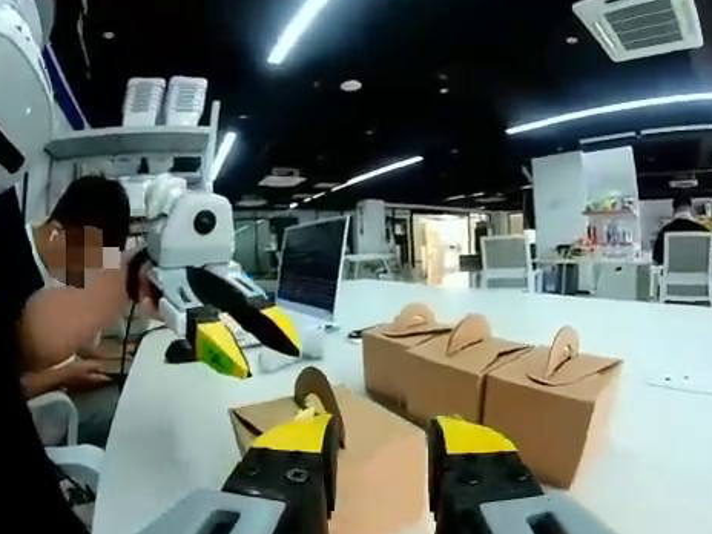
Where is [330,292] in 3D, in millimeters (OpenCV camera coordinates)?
(-58, 58, 739)

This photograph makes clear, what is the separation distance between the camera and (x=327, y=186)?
5.507m

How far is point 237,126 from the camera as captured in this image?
3.812 metres

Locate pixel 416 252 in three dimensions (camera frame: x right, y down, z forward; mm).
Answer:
(1000, -242, 5294)

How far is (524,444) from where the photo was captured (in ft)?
0.658

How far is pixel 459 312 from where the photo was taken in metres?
0.833

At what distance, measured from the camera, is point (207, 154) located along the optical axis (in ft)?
6.478

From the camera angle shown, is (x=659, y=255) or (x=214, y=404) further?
(x=659, y=255)

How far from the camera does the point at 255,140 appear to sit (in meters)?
4.290

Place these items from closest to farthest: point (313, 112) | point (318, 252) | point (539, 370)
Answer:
1. point (539, 370)
2. point (318, 252)
3. point (313, 112)

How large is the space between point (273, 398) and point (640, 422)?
43.7 cm

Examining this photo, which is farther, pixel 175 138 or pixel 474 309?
pixel 175 138

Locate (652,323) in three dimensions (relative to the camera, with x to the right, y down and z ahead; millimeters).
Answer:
(650, 126, 481)

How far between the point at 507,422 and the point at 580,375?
70mm

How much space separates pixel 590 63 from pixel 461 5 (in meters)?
1.372

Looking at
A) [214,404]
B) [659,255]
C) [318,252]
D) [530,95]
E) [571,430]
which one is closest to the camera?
[571,430]

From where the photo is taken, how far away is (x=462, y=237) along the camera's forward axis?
5133 millimetres

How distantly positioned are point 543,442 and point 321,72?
10.828 ft

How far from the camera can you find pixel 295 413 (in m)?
0.191

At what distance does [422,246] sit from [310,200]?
2173 mm

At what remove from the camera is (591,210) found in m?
3.037

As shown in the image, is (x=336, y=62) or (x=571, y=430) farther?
(x=336, y=62)

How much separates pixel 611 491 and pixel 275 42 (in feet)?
10.042
